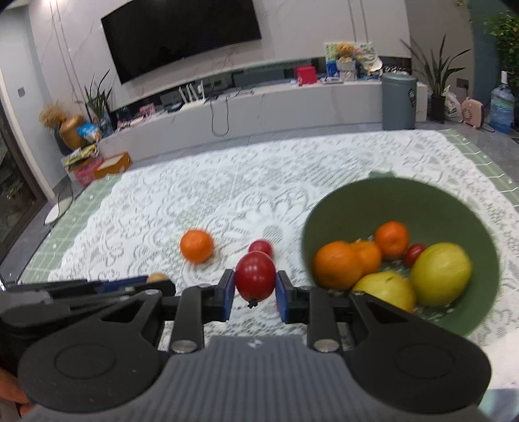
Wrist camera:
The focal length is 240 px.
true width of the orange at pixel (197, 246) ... 1.7 inches
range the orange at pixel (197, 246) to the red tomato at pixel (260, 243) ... 3.2 inches
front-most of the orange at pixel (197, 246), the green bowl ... the green bowl
